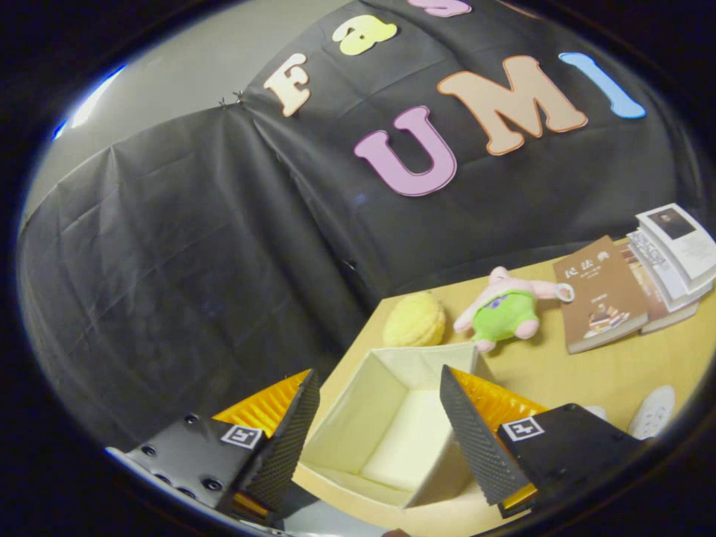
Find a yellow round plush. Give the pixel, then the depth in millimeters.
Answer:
[415, 320], 521 millimeters

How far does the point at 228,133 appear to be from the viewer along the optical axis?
0.844 meters

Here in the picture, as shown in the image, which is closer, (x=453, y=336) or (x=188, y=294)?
(x=453, y=336)

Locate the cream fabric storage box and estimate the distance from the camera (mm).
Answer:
(353, 418), 321 mm

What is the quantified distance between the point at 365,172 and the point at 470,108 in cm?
45.7

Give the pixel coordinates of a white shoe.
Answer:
(652, 411)

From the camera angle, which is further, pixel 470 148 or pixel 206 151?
pixel 206 151

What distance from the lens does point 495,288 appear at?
0.412m

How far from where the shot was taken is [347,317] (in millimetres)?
1017

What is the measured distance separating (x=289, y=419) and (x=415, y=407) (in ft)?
1.269

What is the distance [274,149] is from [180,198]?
18.62 inches

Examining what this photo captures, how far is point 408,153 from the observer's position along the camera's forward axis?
707mm

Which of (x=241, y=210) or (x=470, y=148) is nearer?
(x=470, y=148)

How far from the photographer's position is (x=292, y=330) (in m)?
0.880

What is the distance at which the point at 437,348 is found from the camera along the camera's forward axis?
1.017 ft

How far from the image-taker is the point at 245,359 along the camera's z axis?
742 millimetres

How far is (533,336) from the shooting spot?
363 millimetres

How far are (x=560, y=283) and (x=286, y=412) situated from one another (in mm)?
506

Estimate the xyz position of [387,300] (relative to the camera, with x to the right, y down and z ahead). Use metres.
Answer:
(0.105, 0.131, 0.872)

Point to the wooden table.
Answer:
(591, 380)

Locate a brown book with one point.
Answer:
(600, 296)

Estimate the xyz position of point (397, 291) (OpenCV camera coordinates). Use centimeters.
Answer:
(17.1, 11.6, 104.2)
